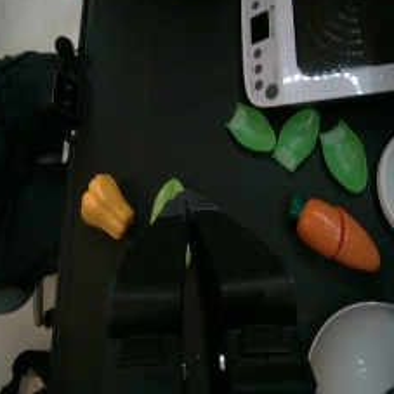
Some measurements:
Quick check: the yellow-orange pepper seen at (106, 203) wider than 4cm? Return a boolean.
true

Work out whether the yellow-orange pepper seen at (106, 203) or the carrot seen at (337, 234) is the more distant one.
the yellow-orange pepper

